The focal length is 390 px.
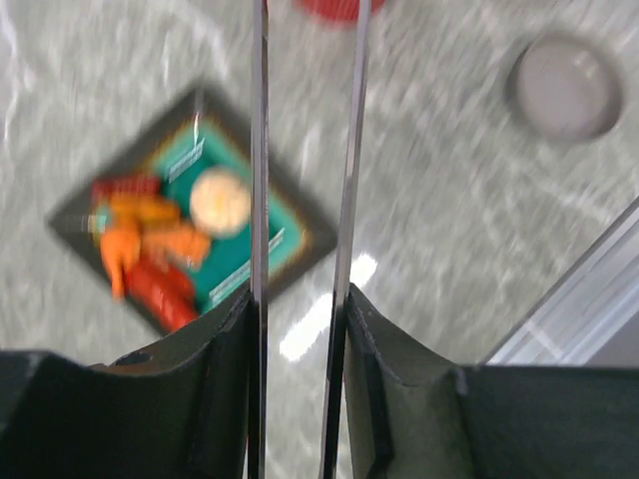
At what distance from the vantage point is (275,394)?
43.8cm

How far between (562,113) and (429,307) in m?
0.239

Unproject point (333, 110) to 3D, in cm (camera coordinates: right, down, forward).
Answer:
(1.6, -13.1, 38.9)

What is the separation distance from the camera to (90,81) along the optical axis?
14.73 inches

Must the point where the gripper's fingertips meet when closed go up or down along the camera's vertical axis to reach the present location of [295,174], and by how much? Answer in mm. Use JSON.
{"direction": "up", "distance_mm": 87}

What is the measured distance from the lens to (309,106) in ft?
1.271

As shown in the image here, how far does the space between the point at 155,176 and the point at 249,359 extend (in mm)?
302

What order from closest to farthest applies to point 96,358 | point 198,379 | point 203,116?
1. point 198,379
2. point 203,116
3. point 96,358

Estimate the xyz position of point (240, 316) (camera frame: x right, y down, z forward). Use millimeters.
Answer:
(-21, 20, 105)

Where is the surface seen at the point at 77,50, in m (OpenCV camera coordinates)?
(-0.230, -0.183, 0.369)

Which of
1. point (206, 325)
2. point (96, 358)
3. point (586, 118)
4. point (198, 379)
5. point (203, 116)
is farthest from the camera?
point (96, 358)

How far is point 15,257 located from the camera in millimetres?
399

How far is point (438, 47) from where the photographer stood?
0.384 m

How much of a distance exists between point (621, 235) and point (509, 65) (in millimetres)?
223

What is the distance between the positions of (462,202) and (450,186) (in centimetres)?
2.2

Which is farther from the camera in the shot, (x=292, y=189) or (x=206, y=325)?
(x=292, y=189)

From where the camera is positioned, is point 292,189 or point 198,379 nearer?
point 198,379

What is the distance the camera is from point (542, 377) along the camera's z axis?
0.034 meters

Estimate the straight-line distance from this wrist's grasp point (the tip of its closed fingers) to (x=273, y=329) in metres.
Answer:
0.289

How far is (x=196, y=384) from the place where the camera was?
2.67 inches

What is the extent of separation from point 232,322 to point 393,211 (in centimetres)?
33.0

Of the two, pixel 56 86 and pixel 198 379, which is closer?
pixel 198 379

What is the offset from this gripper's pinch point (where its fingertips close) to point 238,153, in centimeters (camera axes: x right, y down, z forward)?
(-7.1, -10.3, 22.6)

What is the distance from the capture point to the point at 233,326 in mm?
97

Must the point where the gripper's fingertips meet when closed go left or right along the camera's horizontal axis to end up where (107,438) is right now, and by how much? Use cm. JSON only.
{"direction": "left", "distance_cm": 1.9}

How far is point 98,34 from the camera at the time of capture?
1.206 ft

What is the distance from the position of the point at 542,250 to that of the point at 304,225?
0.863 feet
